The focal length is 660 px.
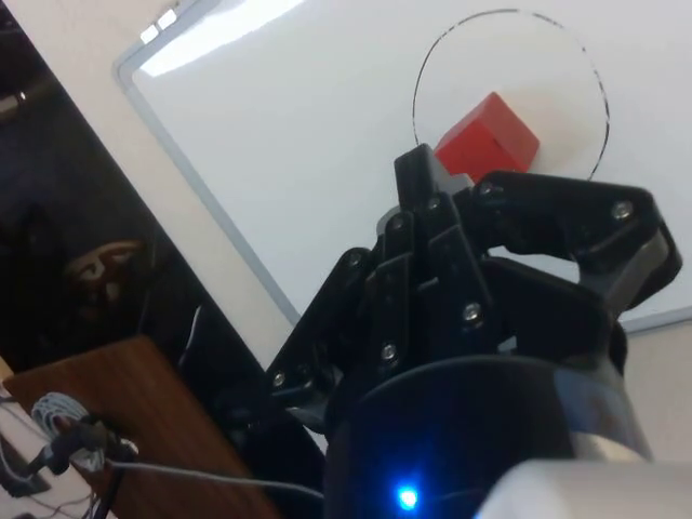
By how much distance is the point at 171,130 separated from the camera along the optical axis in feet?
1.918

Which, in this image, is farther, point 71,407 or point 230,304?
point 71,407

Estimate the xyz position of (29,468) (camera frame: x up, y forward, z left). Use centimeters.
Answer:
(-35.6, 119.5, 57.3)

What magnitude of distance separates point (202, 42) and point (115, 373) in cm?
56.8

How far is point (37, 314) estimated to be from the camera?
1.929m

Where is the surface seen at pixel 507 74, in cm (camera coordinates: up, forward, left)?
(13.1, 44.1, -10.6)

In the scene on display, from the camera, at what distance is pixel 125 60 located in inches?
22.13

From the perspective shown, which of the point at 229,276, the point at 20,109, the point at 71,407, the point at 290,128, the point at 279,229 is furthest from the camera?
the point at 20,109

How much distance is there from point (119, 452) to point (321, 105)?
736 millimetres

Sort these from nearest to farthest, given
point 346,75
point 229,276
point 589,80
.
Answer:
1. point 589,80
2. point 346,75
3. point 229,276

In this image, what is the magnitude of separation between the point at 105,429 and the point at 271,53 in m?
0.709

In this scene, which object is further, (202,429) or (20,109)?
(20,109)

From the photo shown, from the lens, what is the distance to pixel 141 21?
0.536 metres

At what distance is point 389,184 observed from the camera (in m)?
0.525

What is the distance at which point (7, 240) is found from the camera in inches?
79.57

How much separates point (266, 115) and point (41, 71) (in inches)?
53.01

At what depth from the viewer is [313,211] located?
1.876 feet

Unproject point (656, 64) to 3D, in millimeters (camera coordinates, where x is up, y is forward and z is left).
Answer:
(126, 403, -188)

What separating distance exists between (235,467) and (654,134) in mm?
731

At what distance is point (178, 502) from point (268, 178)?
69.8 centimetres

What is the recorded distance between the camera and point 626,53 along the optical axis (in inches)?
15.99

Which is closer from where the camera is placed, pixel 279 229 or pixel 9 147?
pixel 279 229

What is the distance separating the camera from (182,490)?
1.037 m
